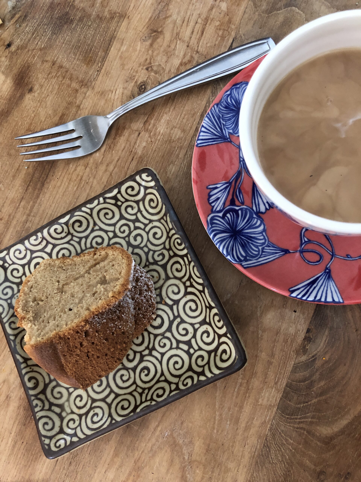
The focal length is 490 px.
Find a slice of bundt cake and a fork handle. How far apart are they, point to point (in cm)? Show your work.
Slice of bundt cake: pixel (84, 313), depth ~ 30.0 cm
Fork handle: pixel (201, 73), depth ~ 31.7 cm
Difference across the image ~ 16.8 cm
Depth difference = 31.7 - 30.0 = 1.7 cm
Distance = sqrt(difference across the image**2 + depth difference**2) = sqrt(16.8**2 + 1.7**2) = 16.9 cm
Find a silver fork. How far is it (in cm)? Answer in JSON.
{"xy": [99, 125], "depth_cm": 32.8}
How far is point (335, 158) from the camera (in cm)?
24.3
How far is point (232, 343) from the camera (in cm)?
30.5
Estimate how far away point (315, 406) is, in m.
0.31
